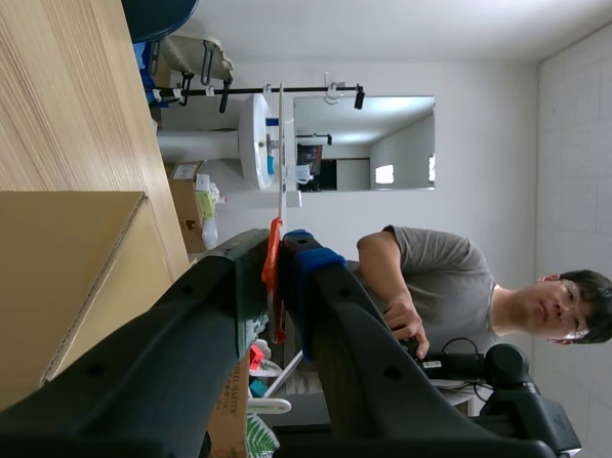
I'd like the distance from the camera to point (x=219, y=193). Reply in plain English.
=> The depth of point (x=219, y=193) is 91.0 in.
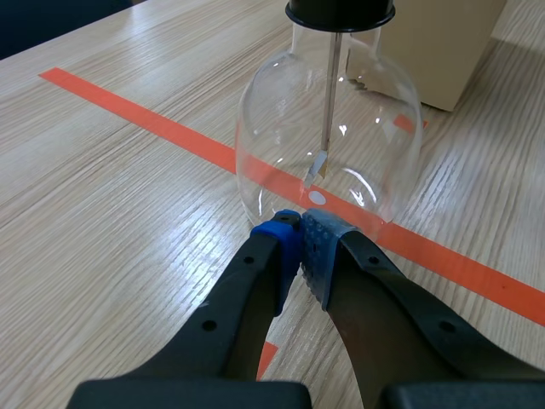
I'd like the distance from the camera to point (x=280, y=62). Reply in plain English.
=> The depth of point (x=280, y=62) is 5.3 in.
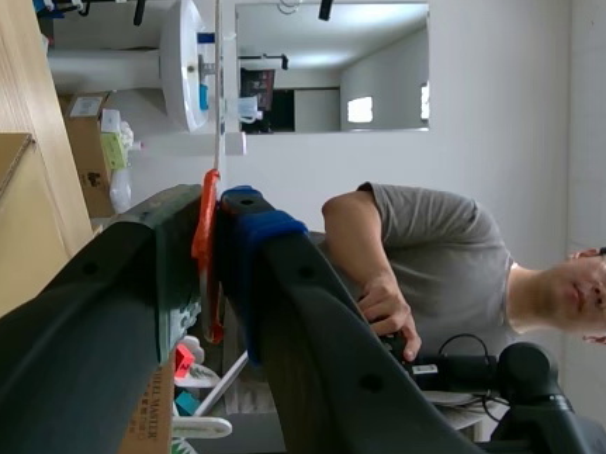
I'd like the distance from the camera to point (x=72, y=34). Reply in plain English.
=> The depth of point (x=72, y=34) is 85.9 in.
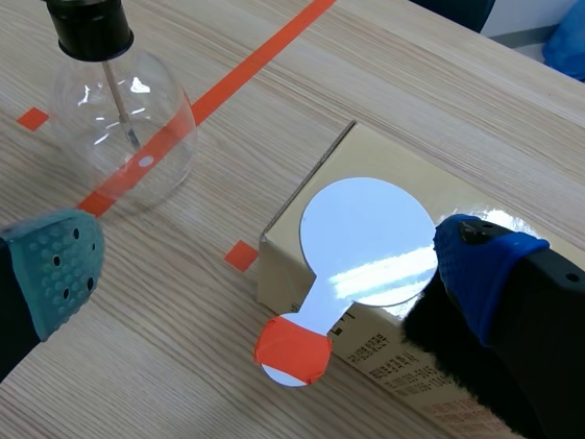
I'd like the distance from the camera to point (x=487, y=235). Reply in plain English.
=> The depth of point (x=487, y=235) is 3.7 in.
